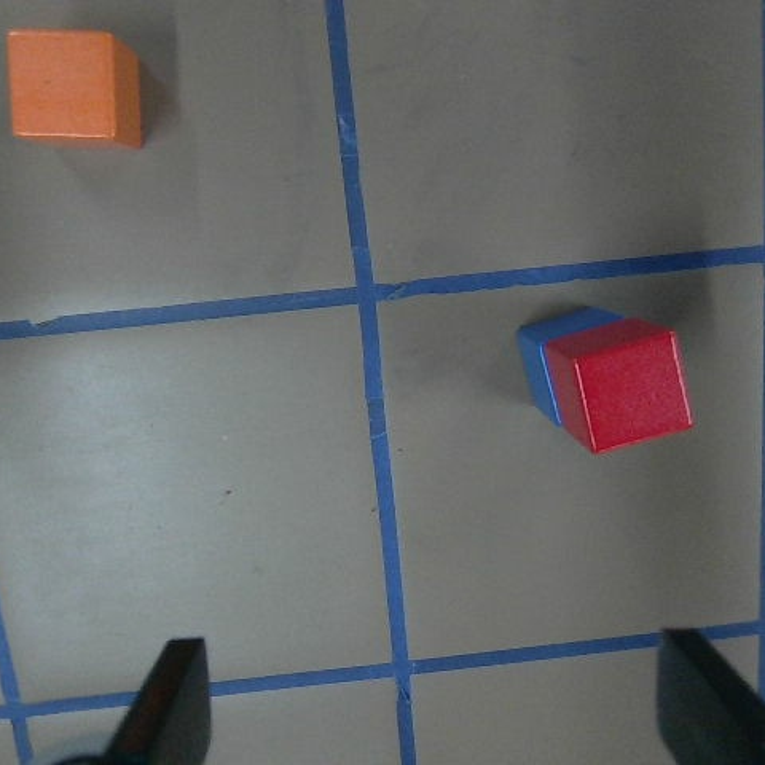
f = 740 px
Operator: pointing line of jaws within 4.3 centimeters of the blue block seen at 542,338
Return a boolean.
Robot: False
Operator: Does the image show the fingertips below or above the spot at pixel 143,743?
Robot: Above
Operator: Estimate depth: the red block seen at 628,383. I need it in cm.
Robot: ~34.0 centimeters
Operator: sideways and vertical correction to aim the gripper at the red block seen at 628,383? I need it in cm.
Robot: 10.5 centimeters right / 3.7 centimeters up
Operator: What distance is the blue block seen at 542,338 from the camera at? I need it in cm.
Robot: ~39.1 centimeters
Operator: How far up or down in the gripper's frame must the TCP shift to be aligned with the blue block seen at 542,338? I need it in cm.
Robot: 5.5 centimeters up
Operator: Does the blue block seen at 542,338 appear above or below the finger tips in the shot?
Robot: Above
